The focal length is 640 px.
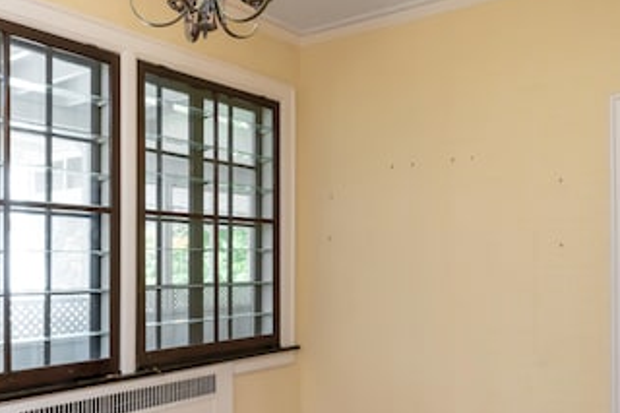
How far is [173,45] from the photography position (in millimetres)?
3769

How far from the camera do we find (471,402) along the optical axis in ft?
12.2

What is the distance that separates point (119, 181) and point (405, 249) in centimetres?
178

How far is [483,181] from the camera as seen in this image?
3747 mm

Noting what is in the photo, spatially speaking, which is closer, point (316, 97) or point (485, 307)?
point (485, 307)

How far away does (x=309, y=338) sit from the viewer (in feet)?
14.8

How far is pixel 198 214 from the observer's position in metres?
3.92

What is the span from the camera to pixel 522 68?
143 inches

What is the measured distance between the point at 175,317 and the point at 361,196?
145 cm

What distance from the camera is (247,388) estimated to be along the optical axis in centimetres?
414

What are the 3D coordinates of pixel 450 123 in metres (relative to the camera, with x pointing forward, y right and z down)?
(3.91, 0.86, -0.50)

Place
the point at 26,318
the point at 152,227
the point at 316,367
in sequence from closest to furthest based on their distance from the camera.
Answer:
the point at 26,318, the point at 152,227, the point at 316,367

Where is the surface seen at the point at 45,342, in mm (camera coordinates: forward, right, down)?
(3126, -1281, 663)

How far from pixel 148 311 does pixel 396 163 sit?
1.78 meters

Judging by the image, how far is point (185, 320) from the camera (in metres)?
3.82

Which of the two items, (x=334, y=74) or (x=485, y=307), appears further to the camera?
(x=334, y=74)

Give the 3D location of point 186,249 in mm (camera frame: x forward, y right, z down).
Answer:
(3860, -734, 261)

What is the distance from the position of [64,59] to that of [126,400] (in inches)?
70.8

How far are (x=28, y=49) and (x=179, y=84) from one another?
35.5 inches

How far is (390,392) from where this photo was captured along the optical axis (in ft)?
13.4

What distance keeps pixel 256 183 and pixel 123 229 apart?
3.99 feet

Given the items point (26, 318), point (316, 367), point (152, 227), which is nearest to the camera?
point (26, 318)

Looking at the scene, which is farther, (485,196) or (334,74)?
(334,74)
